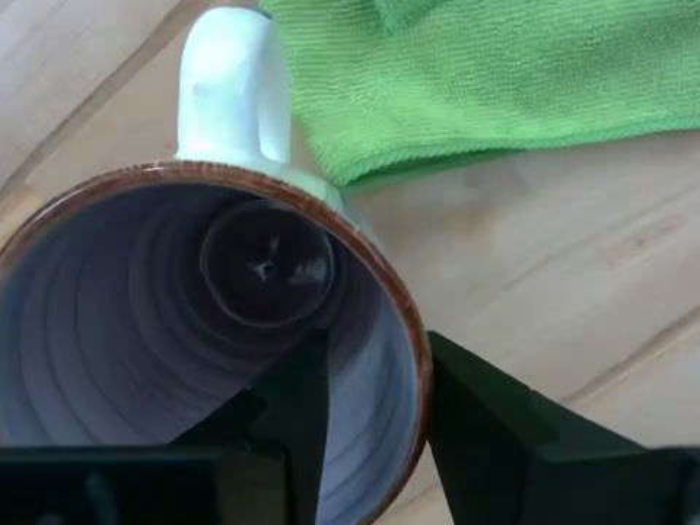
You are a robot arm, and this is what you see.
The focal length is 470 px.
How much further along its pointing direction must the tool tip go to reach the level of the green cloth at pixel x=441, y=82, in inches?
2.9 in
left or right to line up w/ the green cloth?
Right
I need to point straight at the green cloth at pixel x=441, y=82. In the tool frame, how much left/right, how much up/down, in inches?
Right: 1.0 in; up: 2.4 in
